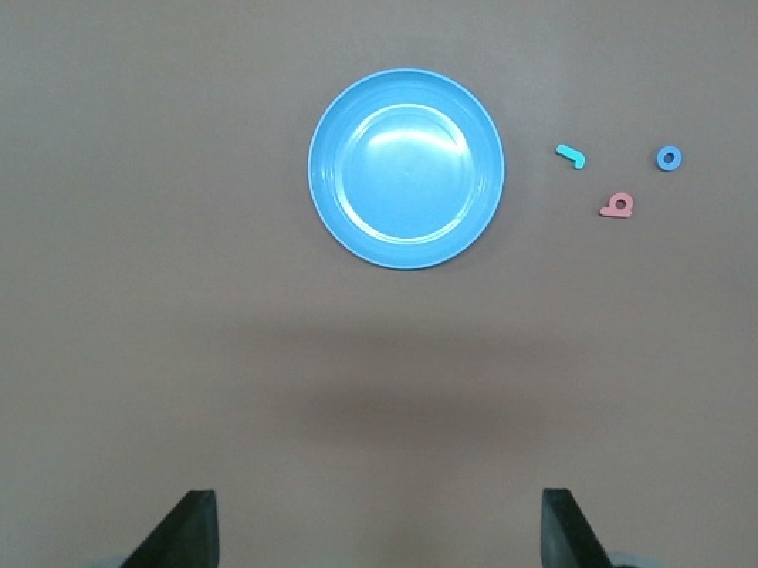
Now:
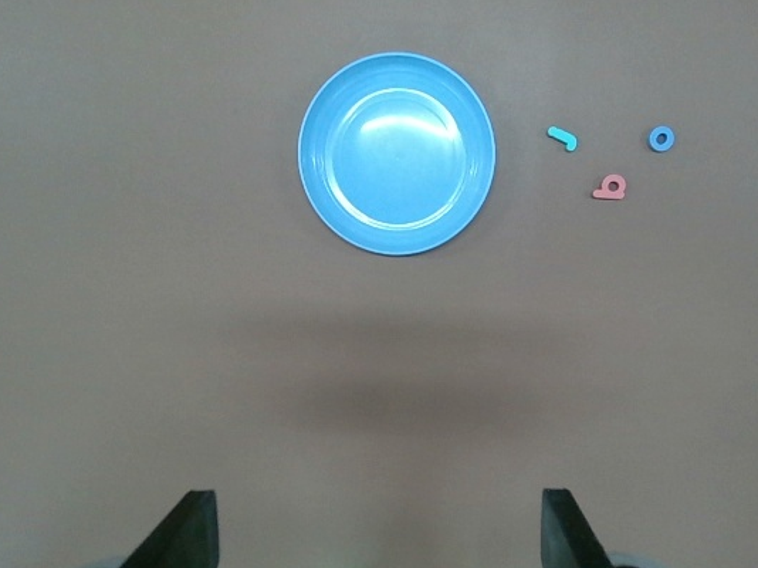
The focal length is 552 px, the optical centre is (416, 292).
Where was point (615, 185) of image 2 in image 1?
[622, 203]
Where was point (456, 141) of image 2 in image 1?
[465, 157]
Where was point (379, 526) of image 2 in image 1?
[381, 540]
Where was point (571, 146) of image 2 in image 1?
[579, 164]
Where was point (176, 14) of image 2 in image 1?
[190, 27]
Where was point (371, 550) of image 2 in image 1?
[372, 565]
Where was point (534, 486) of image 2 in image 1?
[537, 502]
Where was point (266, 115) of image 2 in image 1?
[276, 128]
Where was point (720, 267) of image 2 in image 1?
[725, 286]
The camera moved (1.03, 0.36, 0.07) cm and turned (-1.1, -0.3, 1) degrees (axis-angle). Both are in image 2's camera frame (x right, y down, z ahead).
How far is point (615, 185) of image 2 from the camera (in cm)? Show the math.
Same point in image 1: (622, 203)
Lens distortion: small
Corrected for the turn = (622, 203) rotated by (1.1, 0.3, -1) degrees = (624, 188)
Parallax in x = 624 - 615 = 9 px, too small to triangulate
Depth: about 57.4 cm
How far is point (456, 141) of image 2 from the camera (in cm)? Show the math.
Same point in image 1: (465, 157)
Lens distortion: small
Corrected for the turn = (465, 157) rotated by (1.1, 0.3, -1) degrees = (466, 145)
Parallax in x = 466 - 456 = 10 px
Pixels from centre = 466 - 416 = 50 px
Depth = (focal length * move right - pixels from centre * move ahead) / parallax = (552 * 1.03 - 50 * 0.07) / 10 = (568.56 - 3.5) / 10 = 565.06 / 10 = 56.5 cm
